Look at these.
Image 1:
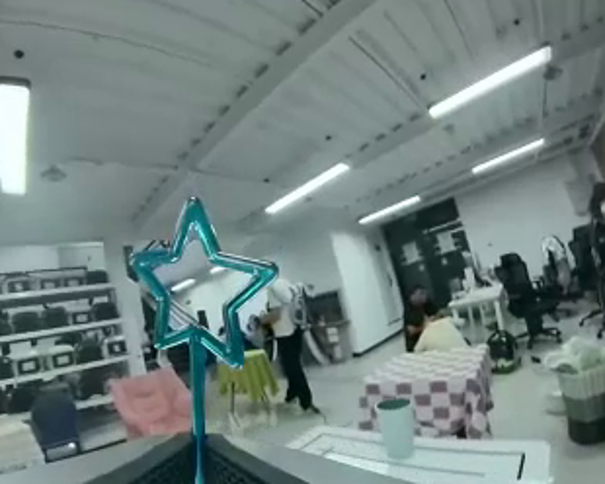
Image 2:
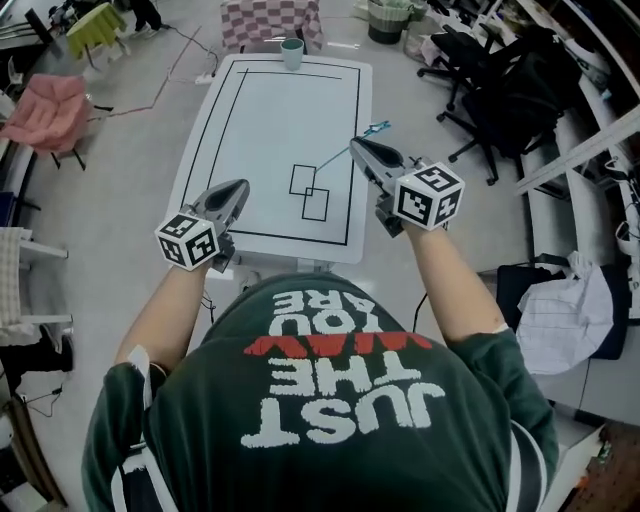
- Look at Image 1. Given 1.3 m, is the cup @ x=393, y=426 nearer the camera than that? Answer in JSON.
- {"value": true}
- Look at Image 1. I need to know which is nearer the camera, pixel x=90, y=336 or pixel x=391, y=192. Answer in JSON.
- {"value": "pixel x=90, y=336"}
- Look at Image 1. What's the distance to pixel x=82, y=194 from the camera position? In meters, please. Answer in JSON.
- {"value_m": 2.72}
